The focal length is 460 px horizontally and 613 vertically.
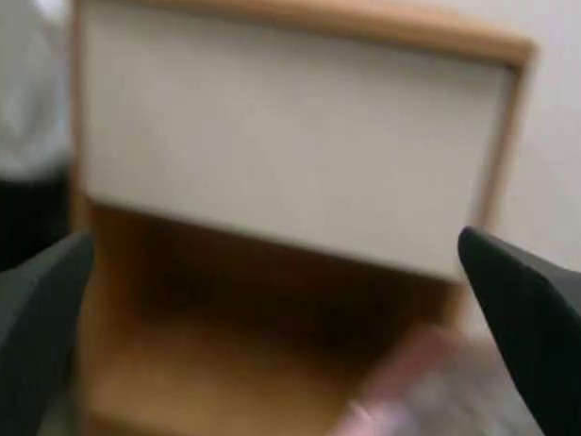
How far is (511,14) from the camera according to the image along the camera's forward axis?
69.2 cm

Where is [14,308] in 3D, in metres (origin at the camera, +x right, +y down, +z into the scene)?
(-0.053, 0.013, 0.083)

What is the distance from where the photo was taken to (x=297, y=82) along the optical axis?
15.76 inches

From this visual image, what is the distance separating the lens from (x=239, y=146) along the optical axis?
420mm

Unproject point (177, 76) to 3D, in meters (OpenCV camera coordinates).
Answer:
(-0.101, -0.094, 0.405)

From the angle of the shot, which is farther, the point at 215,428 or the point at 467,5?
the point at 467,5

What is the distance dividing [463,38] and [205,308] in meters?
0.494

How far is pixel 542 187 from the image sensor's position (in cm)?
75.5

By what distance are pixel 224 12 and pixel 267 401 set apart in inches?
14.93

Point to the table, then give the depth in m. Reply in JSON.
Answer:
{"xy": [289, 138], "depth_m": 0.416}

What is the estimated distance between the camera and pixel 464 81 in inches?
15.57

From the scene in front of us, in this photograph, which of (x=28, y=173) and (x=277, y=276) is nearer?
(x=28, y=173)

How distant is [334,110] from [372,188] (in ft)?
0.206

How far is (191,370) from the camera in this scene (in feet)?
2.026

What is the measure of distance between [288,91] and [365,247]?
13.0 centimetres

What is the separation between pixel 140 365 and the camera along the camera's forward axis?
605 millimetres

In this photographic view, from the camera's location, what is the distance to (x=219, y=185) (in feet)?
1.417
